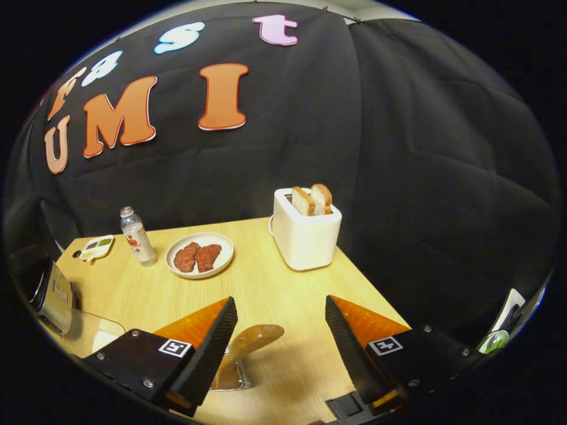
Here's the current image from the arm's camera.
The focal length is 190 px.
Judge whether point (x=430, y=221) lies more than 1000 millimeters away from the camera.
no

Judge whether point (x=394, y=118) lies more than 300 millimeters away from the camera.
yes

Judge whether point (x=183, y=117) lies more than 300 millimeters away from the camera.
yes

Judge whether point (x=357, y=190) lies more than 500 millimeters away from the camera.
yes

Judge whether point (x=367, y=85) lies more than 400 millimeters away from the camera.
yes

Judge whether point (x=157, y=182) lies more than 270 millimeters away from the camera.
yes

